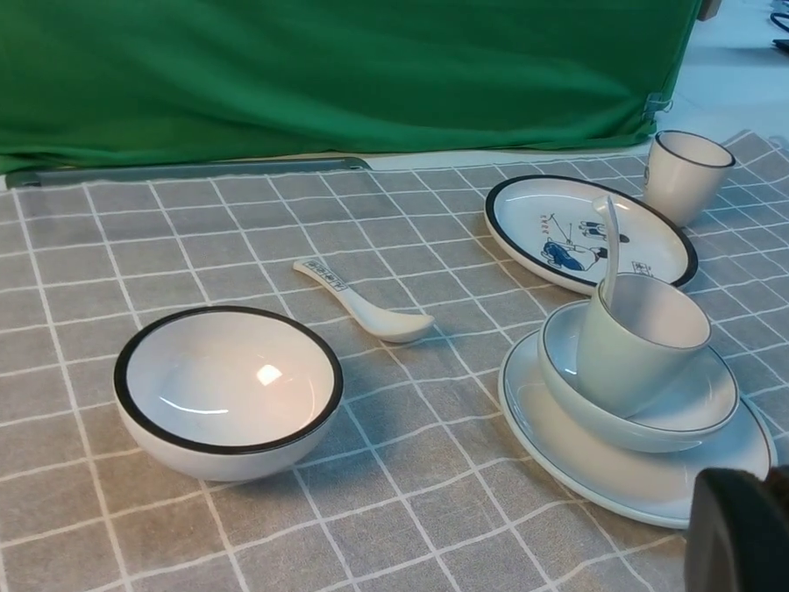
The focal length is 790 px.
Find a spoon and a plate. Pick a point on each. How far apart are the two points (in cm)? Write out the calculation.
Spoon: pixel (397, 327), depth: about 53.2 cm
Plate: pixel (545, 222), depth: about 72.1 cm
Gap across the image: about 15.6 cm
Depth gap = 72.1 - 53.2 = 18.9 cm
Total distance = sqrt(gap across the image^2 + depth gap^2) = sqrt(15.6^2 + 18.9^2) = 24.5 cm
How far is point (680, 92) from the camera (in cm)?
113.9
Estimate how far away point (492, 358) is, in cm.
55.5
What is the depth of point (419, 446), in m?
0.472
